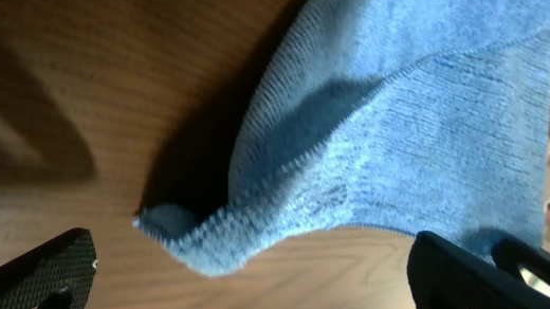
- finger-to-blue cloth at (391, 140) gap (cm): 12.6
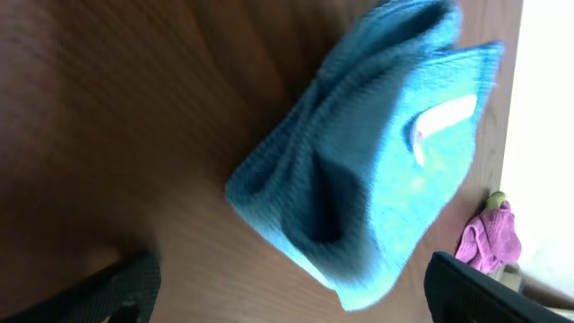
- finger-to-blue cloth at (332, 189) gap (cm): 2.9
